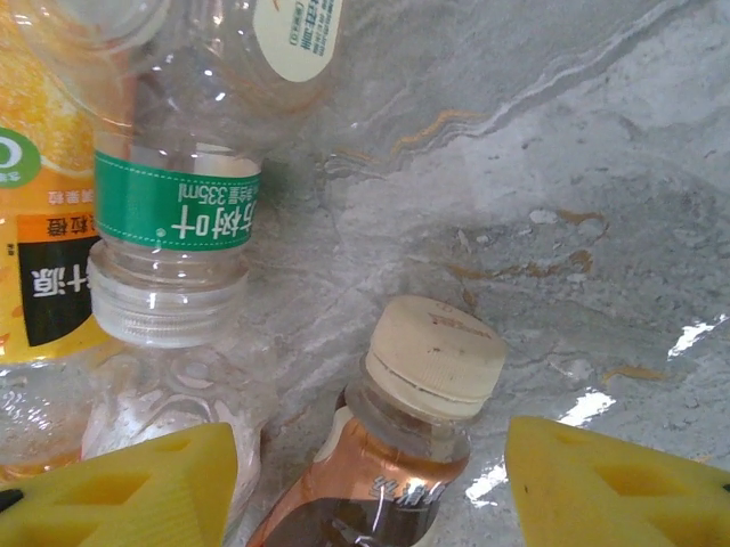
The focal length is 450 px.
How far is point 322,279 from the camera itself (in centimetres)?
14.1

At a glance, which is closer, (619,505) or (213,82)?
(619,505)

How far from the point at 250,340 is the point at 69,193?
0.072 m

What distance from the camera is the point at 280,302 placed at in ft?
0.491

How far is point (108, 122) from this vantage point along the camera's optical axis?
0.099 metres

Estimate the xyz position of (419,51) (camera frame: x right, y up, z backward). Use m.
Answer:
(0.013, 0.057, -0.113)

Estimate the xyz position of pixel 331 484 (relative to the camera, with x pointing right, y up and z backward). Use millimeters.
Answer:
(-9, -52, -109)

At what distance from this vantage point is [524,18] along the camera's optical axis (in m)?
0.102

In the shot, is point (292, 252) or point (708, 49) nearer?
point (708, 49)

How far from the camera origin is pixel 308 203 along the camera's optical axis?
0.136m

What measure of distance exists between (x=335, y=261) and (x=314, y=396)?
0.049 meters

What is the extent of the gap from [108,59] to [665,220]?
13.1cm

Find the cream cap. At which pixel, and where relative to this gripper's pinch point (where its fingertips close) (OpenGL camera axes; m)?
(435, 357), offset (0.014, 0.017, -0.007)

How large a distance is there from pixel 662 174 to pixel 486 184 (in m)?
0.039

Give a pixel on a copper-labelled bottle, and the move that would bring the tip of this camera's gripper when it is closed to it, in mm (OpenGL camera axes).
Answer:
(365, 507), offset (-1, -19, -10)

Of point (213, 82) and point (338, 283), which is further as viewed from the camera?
point (338, 283)

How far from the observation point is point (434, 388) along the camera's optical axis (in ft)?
0.330

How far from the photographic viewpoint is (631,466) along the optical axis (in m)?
0.070

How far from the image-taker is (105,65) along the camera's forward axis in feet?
0.326
